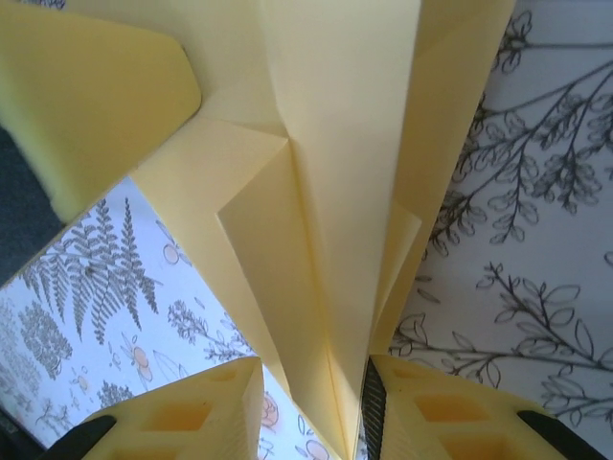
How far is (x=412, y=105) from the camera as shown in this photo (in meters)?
0.06

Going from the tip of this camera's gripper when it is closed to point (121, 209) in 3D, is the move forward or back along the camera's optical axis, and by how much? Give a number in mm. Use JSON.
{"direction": "forward", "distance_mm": 60}

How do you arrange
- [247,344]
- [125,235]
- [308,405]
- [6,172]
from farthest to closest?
[125,235]
[247,344]
[308,405]
[6,172]

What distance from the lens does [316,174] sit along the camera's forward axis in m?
0.07

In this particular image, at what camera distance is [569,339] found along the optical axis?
76 mm

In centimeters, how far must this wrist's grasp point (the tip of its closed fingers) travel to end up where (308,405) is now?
1.2

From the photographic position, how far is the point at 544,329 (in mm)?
78

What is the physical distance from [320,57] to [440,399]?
2.65 inches

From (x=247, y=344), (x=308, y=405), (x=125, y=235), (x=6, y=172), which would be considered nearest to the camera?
(x=6, y=172)

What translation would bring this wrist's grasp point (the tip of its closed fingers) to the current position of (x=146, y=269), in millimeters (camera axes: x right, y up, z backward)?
(-69, 19, -61)

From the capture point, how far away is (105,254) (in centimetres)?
17.0

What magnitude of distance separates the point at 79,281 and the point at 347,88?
0.19 metres

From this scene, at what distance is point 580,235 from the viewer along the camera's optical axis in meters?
0.07

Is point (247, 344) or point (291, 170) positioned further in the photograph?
point (247, 344)

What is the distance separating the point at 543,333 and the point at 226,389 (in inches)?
2.62

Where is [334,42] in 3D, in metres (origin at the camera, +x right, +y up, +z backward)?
(0.004, 0.032, -0.064)

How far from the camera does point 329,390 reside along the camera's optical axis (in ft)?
0.33

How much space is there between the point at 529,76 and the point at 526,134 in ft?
0.04

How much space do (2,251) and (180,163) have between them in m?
0.04

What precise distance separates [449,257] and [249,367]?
5.1cm

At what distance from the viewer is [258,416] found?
8.5cm

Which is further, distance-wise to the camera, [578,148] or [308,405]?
[308,405]

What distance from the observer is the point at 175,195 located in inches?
3.34

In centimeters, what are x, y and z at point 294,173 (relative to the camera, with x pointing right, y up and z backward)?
(-0.3, 1.2, -7.9)

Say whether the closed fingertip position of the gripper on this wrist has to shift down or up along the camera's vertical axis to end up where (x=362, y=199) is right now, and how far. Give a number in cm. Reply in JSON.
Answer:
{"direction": "up", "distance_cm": 4.1}

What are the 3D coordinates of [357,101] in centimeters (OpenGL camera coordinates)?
(0.8, 2.2, -6.5)

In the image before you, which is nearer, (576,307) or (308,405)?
(576,307)
